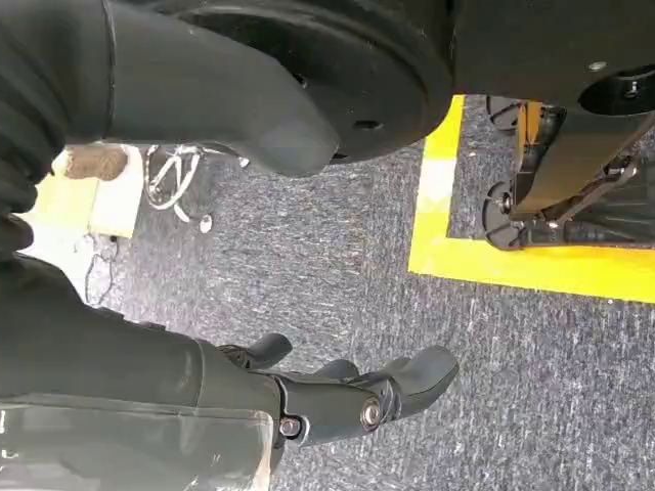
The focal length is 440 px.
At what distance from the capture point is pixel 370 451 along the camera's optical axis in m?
0.680

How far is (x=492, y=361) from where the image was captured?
22.26 inches

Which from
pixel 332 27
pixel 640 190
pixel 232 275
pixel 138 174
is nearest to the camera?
pixel 332 27

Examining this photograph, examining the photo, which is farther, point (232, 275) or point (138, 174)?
point (138, 174)

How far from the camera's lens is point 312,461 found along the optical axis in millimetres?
764

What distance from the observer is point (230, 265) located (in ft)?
3.376

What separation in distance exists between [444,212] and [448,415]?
0.939 feet

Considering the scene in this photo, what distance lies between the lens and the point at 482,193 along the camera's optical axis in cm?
60.9

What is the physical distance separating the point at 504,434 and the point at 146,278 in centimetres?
110.8

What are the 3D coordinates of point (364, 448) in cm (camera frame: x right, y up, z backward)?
(5.9, -31.9, -68.9)

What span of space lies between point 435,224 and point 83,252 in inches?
60.42

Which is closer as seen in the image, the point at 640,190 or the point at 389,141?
the point at 389,141

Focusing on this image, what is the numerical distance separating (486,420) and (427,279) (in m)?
0.206

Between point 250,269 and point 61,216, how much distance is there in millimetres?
1148

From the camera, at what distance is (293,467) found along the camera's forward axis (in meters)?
0.795

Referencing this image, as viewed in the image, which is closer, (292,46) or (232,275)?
(292,46)

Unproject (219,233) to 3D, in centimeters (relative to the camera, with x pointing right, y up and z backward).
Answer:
(-26.1, 2.8, -108.2)

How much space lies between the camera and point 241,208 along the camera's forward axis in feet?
3.380

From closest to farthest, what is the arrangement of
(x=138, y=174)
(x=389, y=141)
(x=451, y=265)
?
(x=389, y=141) < (x=451, y=265) < (x=138, y=174)

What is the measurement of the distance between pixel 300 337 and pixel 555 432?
457mm

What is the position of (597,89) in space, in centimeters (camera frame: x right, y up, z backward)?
(12.8, 7.4, -20.6)

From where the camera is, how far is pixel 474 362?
583 millimetres

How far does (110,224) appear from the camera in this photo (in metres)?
1.519
